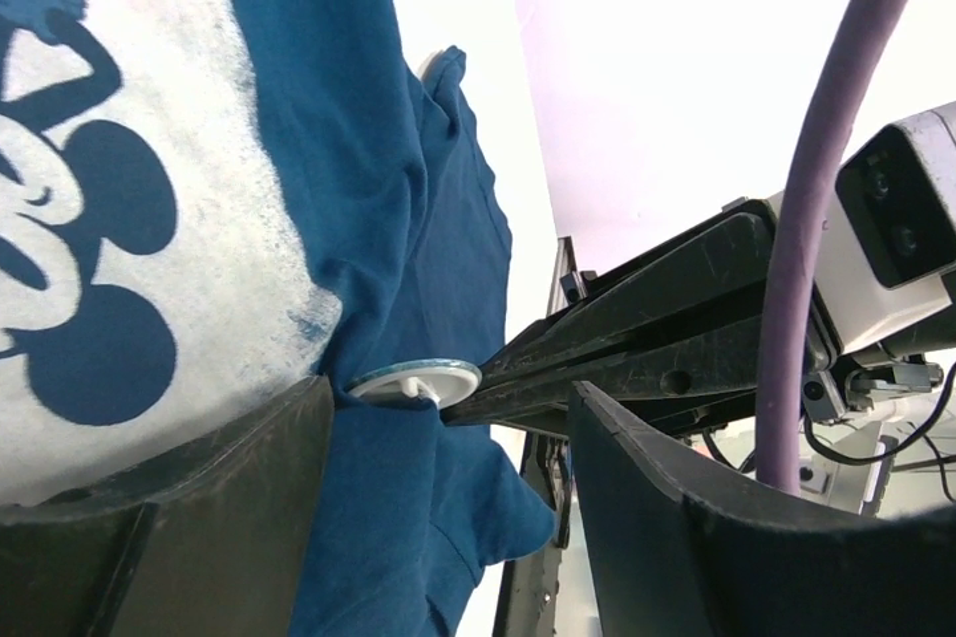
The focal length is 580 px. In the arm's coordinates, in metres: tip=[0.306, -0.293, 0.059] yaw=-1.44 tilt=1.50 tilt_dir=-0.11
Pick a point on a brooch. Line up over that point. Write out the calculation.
Brooch: at (413, 382)
Spot straight below the gripper: (297, 404)
Error right in the image ≈ 0.012 m
Error up in the image ≈ 0.008 m
Image right, in the arm's axes = (cos(yaw), sin(yaw)) = (cos(-1.44), sin(-1.44)) = (0.130, -0.991)
Image up, in the arm's axes = (-sin(yaw), cos(yaw)) = (0.991, 0.130)
Move = error right × image right + error up × image up = 0.012 × (0.130, -0.991) + 0.008 × (0.991, 0.130) = (0.009, -0.011) m
New position = tip + move = (0.306, -0.293) + (0.009, -0.011) = (0.315, -0.304) m
Distance to move = √(0.009² + (-0.011)²) = 0.014 m
Lined up to begin with (within 0.02 m)? 0.014 < 0.02, so yes
